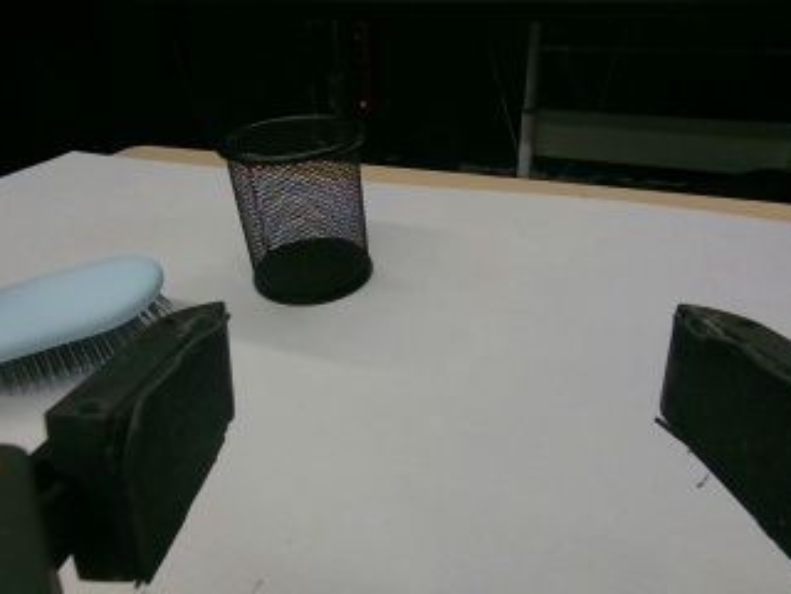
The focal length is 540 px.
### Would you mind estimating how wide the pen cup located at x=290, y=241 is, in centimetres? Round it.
about 7 cm

